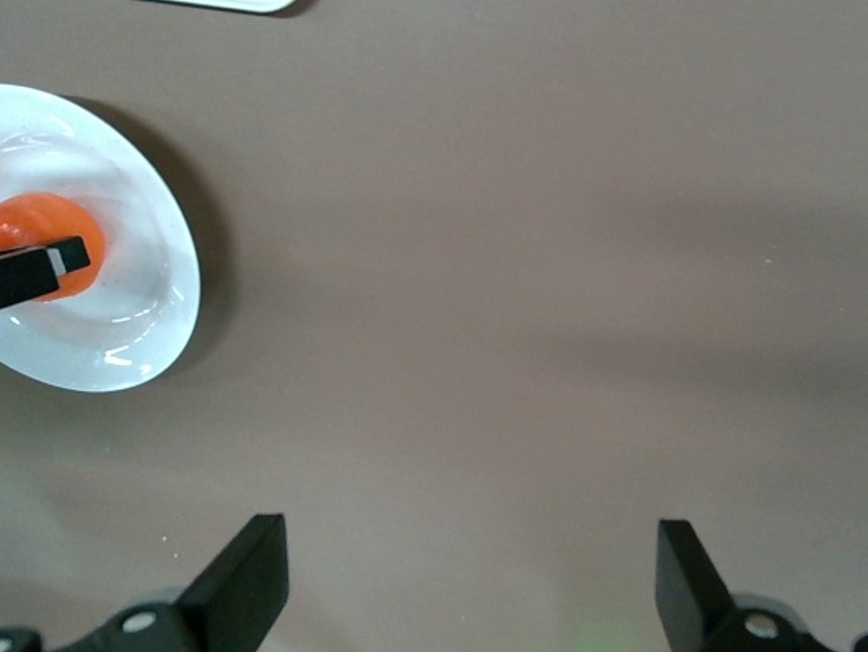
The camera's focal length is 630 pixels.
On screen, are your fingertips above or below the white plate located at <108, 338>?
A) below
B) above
A)

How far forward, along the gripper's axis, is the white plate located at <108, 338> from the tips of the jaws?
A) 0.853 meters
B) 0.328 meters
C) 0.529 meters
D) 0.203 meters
B)

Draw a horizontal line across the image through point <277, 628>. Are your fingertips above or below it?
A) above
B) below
A)

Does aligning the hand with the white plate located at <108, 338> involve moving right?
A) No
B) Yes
A)

